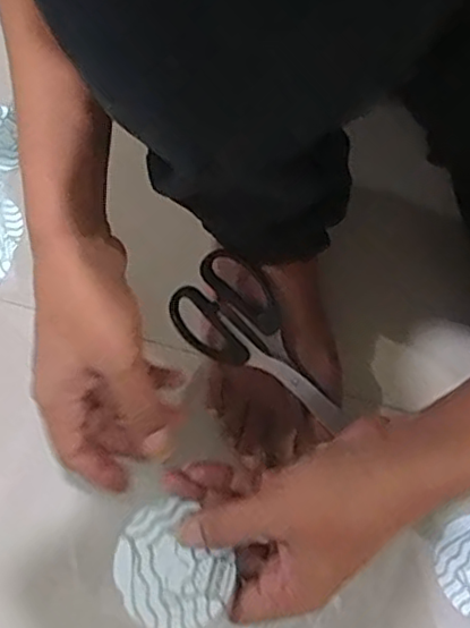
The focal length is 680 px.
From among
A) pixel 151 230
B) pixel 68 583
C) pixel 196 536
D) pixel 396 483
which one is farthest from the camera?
pixel 151 230

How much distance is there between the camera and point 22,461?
505 millimetres

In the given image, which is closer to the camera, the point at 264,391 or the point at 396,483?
the point at 396,483

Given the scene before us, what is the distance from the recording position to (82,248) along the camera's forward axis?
38.2 centimetres

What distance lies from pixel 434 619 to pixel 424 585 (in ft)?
0.068

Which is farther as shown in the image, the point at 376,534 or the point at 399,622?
the point at 399,622

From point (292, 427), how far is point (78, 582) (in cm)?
18.2

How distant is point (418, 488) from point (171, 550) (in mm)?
147

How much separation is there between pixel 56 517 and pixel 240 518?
0.175m

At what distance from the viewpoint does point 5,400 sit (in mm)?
519

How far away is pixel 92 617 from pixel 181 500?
0.429 feet

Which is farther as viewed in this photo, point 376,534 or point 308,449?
point 308,449

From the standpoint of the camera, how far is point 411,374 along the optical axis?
1.788 ft

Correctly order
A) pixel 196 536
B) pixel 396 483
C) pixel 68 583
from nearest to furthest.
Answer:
pixel 396 483
pixel 196 536
pixel 68 583

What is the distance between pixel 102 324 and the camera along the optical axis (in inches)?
14.85

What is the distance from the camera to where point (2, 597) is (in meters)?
0.489

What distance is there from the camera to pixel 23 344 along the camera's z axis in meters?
0.534

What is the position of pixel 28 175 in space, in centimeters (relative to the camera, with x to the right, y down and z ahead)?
(-11.9, -8.0, 38.0)

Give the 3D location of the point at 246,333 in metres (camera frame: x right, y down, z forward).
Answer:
(0.007, 0.013, 0.508)

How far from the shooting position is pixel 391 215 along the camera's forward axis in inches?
23.24

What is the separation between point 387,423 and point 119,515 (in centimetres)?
21.4

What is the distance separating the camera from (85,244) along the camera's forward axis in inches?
15.10

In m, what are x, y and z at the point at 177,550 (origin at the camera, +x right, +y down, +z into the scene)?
(-0.034, 0.134, 0.414)
